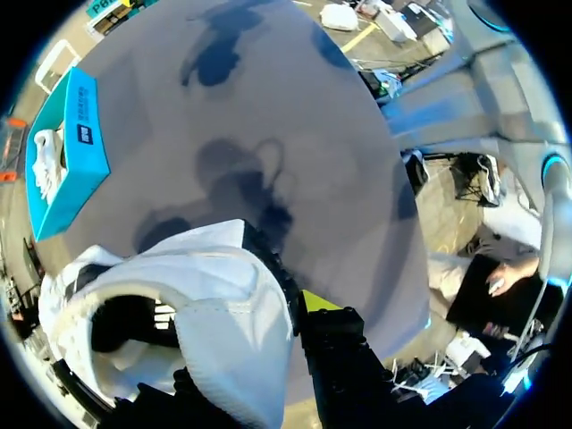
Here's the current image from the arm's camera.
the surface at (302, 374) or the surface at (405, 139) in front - the surface at (302, 374)
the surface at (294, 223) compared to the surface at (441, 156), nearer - the surface at (294, 223)
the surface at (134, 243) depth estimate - 12.7 inches
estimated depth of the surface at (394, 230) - 16.7 inches
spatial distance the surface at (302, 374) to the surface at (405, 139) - 38.9 inches
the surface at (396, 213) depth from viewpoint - 16.4 inches
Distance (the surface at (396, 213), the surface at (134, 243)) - 24.7 inches
